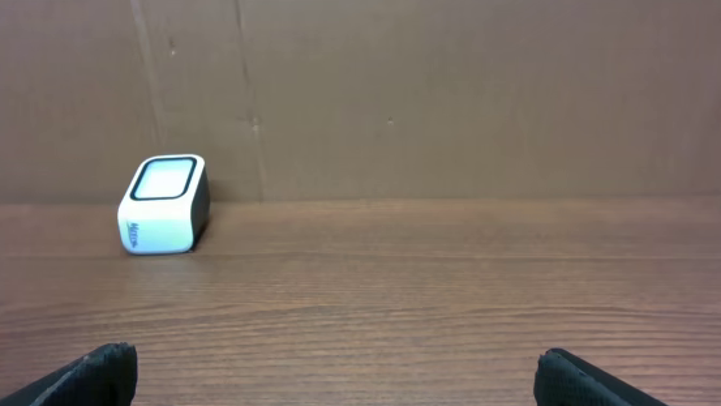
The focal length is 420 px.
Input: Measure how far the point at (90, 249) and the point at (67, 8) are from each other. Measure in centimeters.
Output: ~33 centimeters
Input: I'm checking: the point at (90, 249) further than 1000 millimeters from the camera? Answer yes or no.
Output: no
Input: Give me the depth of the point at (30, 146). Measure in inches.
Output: ~25 inches
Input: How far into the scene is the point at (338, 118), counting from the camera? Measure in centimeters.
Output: ~60 centimeters
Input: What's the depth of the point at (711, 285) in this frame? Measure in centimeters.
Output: ~43 centimeters
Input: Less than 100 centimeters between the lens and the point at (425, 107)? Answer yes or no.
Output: yes
